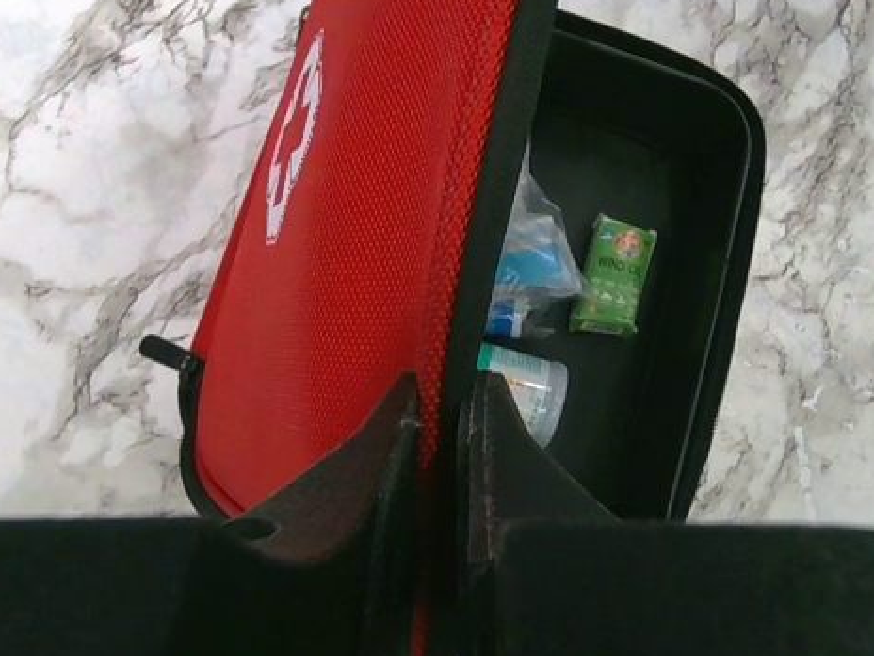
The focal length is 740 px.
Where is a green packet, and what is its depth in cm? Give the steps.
Pixel: (615, 274)
Opposite edges: (601, 332), (629, 225)
Apparent size = √((629 - 601)² + (332 - 225)²) = 111 px
Physical size ≈ 6.1 cm
Depth = focal length × physical size / apparent size = 740 × 6.1 / 111 = 40.7 cm
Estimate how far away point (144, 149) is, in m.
0.41
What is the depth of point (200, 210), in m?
0.41
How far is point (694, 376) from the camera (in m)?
0.34
